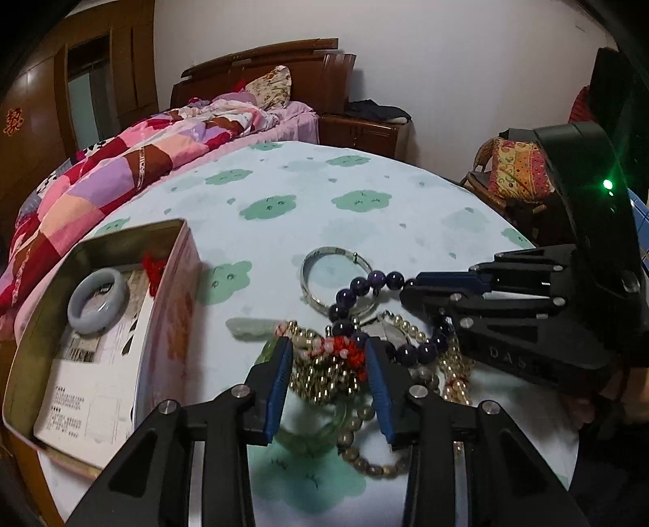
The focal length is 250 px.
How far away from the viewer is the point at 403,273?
20.2 cm

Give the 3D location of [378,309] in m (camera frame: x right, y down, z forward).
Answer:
(0.037, 0.022, 0.175)

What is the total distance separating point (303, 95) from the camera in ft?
4.586

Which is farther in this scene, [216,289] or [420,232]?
[420,232]

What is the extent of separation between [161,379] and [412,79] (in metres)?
1.955

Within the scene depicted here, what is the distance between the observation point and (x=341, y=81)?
128.5cm

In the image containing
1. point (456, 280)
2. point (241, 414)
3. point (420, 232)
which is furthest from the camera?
point (420, 232)

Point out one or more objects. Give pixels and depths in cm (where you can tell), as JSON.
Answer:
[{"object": "purple bead bracelet", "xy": [365, 284]}, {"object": "wicker chair", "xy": [484, 155], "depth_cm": 91.5}, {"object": "open pink tin", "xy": [175, 292], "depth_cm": 14.0}, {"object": "pale jade bangle", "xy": [97, 300]}]

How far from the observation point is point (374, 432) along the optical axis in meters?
0.115

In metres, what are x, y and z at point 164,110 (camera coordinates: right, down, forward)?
(-2.150, -2.245, 2.195)

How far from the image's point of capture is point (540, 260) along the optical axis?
124mm

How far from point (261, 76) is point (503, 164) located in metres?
1.678

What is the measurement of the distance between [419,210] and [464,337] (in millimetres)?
201

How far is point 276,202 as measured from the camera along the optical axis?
276 millimetres

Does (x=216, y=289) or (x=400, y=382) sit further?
(x=216, y=289)

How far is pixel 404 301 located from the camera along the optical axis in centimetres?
17.3

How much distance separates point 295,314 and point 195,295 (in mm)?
84

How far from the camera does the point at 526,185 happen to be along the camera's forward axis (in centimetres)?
70.9
